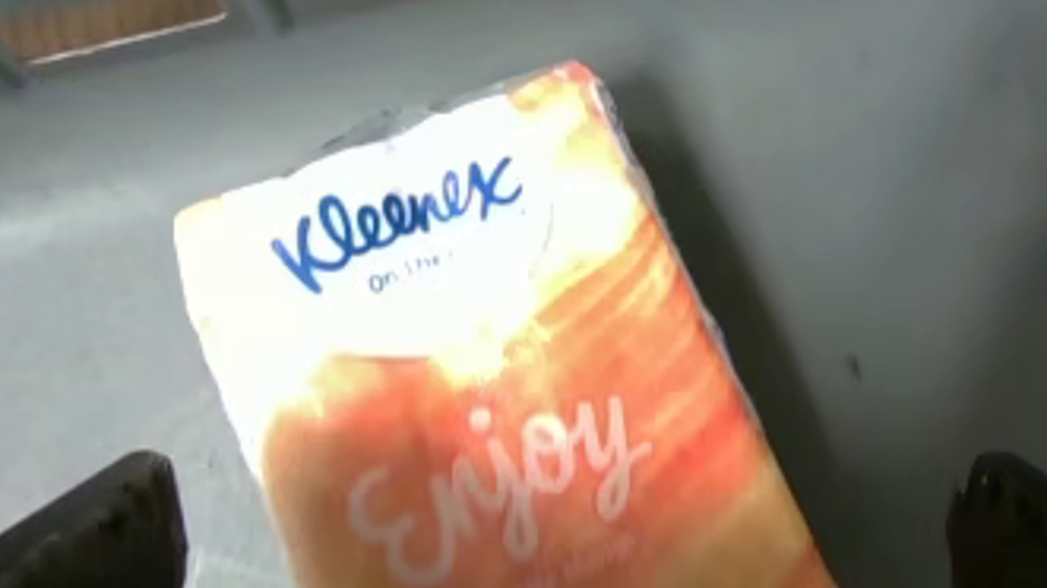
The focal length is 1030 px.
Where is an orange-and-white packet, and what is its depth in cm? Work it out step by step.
Pixel: (542, 529)
Opposite edges: (282, 538), (725, 358)
Apparent size = √((725 − 282)² + (538 − 358)²) = 478 px
True size ≈ 4.8 cm
Depth = focal length × true size / apparent size = 1030 × 4.8 / 478 = 10.3 cm
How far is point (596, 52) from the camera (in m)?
0.148
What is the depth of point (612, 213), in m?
0.110
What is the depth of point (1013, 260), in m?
0.148
